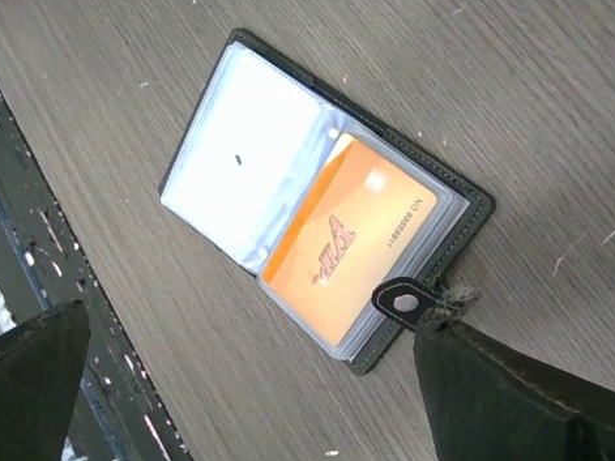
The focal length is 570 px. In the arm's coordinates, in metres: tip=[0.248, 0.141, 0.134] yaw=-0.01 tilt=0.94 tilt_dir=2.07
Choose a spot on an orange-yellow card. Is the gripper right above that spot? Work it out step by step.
Orange-yellow card: pixel (364, 209)
Going straight down, the gripper lands at: (396, 273)
Gap right in the image ~ -0.015 m
Gap up in the image ~ 0.028 m
Image right, in the arm's axes = (cos(yaw), sin(yaw)) = (cos(-0.01), sin(-0.01)) = (1.000, -0.010)
Image up, in the arm's axes = (-sin(yaw), cos(yaw)) = (0.010, 1.000)
Move = gap right * image right + gap up * image up = -0.015 * (1.000, -0.010) + 0.028 * (0.010, 1.000) = (-0.015, 0.028) m
Goal = tip + move = (0.248, 0.141) + (-0.015, 0.028) = (0.233, 0.169) m
Length of the move = sqrt((-0.015)**2 + 0.028**2) = 0.032 m
Lined up (within 0.02 m)? 0.032 >= 0.02, so no
